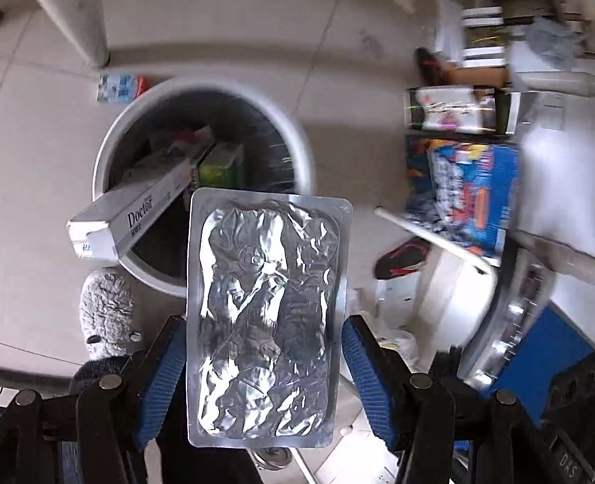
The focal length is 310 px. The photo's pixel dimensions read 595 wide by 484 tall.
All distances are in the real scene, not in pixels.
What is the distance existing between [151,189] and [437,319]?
39.61 inches

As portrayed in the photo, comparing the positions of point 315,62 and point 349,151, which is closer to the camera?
point 315,62

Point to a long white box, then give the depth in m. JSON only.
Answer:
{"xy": [133, 215], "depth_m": 0.240}

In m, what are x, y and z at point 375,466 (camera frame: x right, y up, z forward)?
(0.343, -0.893, 0.971)

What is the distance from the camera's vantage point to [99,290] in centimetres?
46.9

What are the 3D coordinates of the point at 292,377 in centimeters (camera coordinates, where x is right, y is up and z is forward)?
(-0.1, -5.5, 11.7)

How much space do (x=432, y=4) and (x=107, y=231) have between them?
1.070 metres

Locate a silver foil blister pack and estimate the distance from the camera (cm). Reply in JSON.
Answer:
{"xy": [267, 316], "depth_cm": 11.7}

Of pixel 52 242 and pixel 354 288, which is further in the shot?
pixel 354 288

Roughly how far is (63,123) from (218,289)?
52.0 centimetres

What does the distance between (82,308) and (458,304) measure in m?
1.064

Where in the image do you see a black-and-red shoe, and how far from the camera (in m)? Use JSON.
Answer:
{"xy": [402, 260], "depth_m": 0.885}

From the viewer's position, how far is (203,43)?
1.557 ft

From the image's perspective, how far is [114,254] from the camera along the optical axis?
211 mm

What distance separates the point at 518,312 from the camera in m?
0.437

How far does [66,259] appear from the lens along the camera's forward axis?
46.4cm

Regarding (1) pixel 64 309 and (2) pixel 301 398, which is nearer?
(2) pixel 301 398

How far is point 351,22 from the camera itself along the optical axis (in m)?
0.600

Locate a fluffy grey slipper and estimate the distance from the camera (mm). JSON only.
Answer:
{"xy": [108, 310], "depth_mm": 472}

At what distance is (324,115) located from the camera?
64.6cm

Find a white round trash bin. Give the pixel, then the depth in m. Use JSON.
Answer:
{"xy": [298, 134], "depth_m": 0.339}

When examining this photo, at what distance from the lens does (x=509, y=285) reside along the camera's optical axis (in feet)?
1.430
